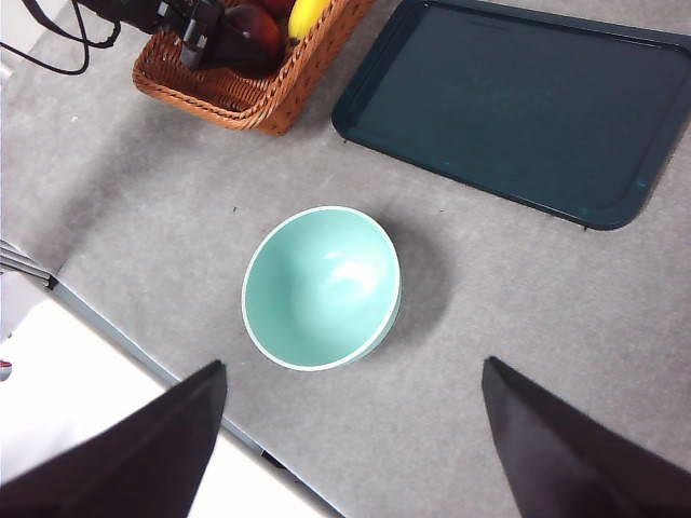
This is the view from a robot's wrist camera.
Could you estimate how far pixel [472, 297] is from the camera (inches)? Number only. 13.9
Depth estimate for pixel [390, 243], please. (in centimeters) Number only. 33.1
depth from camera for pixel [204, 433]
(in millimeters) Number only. 107
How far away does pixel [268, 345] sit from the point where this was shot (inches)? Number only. 13.8
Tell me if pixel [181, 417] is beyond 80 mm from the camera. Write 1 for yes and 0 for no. 1
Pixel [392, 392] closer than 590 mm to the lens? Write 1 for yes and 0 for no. 1
